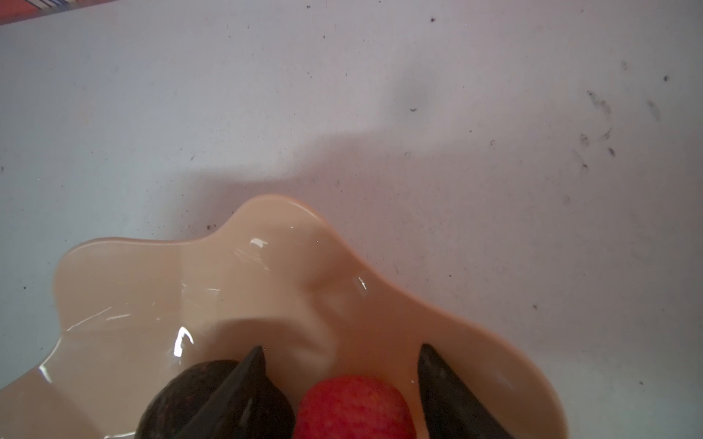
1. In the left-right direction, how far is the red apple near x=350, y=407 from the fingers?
right by 0.5 cm
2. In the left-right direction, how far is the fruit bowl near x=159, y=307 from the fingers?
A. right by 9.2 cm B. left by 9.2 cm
B.
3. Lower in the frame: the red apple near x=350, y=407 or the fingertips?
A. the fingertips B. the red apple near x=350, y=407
B.
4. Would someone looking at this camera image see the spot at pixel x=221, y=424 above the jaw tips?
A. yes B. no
B.
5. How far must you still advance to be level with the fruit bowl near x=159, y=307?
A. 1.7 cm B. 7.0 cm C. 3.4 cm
C.
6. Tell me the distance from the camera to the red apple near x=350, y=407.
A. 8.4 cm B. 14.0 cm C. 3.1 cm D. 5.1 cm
A.
